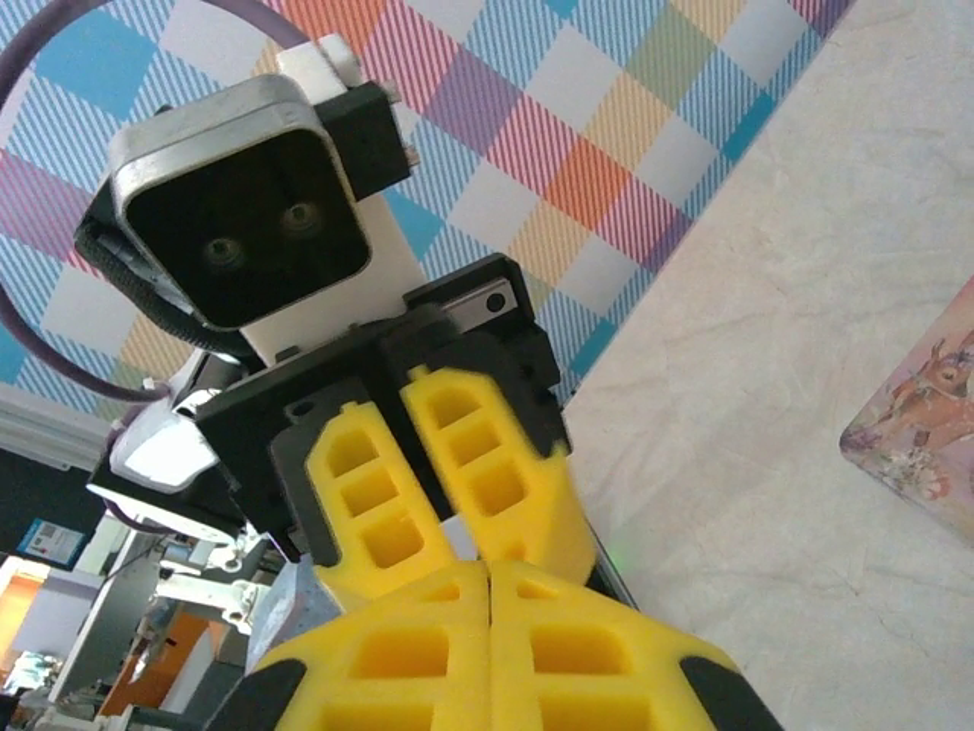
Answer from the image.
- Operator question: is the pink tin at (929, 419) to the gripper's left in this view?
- No
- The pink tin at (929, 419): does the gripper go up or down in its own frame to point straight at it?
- Down
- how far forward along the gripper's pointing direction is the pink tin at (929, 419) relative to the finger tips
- 20.8 cm
